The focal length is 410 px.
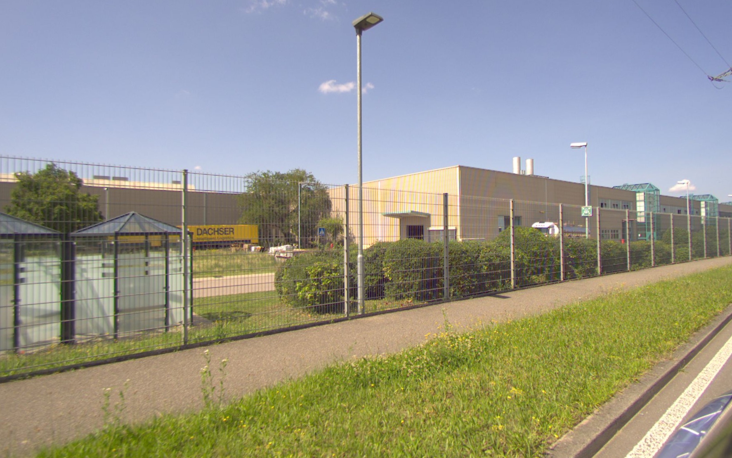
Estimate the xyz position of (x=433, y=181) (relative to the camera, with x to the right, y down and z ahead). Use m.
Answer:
(8.66, -5.85, 52.84)

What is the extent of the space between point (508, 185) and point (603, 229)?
44427 millimetres

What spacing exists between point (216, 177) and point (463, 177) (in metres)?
47.1

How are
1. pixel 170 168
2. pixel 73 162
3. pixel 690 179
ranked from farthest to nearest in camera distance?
1. pixel 690 179
2. pixel 170 168
3. pixel 73 162

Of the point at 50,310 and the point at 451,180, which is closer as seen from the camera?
the point at 50,310

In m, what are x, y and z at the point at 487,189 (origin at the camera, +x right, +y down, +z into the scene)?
(15.60, -4.90, 52.64)

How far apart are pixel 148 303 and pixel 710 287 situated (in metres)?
12.3

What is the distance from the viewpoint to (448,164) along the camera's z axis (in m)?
50.5

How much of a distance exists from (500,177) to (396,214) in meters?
14.5

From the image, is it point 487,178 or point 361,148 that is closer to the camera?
point 361,148

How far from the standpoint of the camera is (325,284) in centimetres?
894

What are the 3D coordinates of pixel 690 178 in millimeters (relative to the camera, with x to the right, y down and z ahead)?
(35550, -5382, 44995)

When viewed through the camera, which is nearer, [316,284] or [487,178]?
[316,284]

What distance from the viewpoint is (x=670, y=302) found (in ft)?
23.6

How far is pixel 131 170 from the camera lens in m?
4.65

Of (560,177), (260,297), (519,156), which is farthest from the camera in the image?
(519,156)

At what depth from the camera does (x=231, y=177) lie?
17.6 feet

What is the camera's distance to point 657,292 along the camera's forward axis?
8477mm

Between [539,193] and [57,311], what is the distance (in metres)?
60.6

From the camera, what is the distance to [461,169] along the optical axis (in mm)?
49603

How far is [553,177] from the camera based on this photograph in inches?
2463

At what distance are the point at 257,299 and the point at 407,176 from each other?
44119 millimetres

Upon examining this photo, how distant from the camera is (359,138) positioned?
7.04 metres
